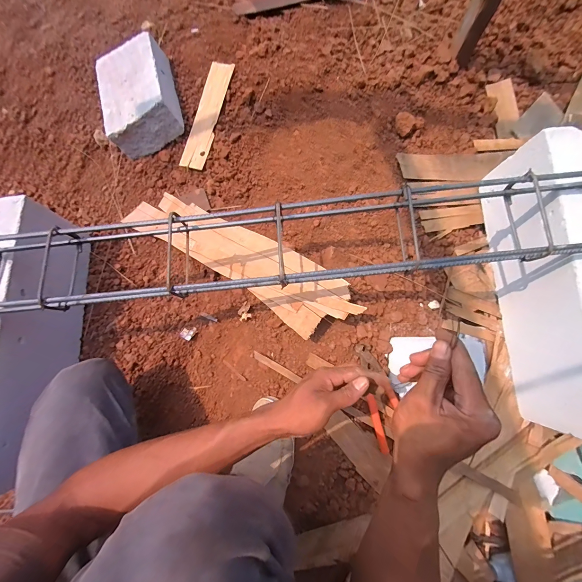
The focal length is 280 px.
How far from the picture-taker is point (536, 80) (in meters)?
0.830

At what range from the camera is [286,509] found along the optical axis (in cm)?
54.1

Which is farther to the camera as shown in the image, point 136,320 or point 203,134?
point 203,134

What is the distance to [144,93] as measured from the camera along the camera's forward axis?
75.5cm

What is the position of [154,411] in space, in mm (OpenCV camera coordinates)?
(-333, 296, 679)

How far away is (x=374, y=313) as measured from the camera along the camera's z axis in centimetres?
61.3

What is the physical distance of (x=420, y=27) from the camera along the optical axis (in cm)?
83.4

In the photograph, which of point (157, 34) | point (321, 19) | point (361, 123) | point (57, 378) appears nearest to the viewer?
point (57, 378)

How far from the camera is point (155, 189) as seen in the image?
33.09 inches

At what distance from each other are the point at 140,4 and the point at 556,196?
4.702 ft

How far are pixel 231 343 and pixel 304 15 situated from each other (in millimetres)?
988

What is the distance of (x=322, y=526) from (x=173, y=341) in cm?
50.6

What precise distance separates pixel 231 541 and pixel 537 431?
0.765 metres

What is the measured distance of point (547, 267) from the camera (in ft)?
1.814

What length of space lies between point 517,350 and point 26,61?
1699 millimetres

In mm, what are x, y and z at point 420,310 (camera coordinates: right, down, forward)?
(294, 44, 629)

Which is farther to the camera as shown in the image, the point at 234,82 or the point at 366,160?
the point at 234,82

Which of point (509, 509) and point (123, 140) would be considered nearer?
point (509, 509)

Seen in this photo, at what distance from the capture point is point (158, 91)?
2.459ft

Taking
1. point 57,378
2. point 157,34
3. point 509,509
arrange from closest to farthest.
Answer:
point 57,378 < point 509,509 < point 157,34

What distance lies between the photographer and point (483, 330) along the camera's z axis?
673mm

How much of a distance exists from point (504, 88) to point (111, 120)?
116.5cm

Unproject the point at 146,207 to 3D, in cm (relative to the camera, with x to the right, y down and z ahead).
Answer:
(-43.3, -25.1, 83.1)
